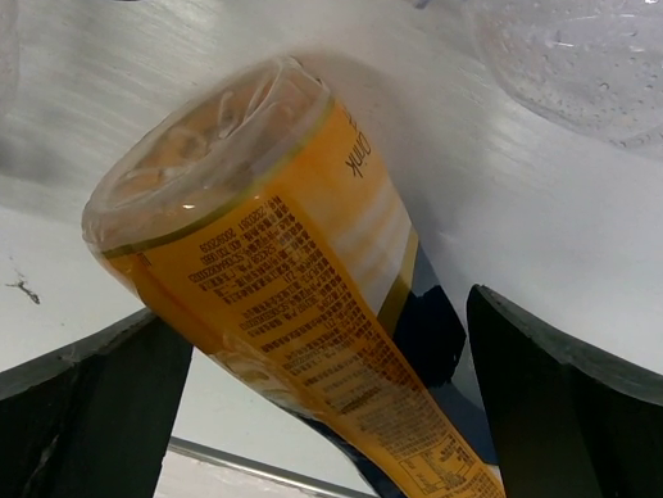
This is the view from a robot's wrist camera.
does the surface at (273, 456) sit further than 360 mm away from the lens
no

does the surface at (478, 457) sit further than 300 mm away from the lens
no

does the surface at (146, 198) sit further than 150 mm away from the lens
no

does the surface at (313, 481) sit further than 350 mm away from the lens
no

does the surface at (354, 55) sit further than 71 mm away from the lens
yes

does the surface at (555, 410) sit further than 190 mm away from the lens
no

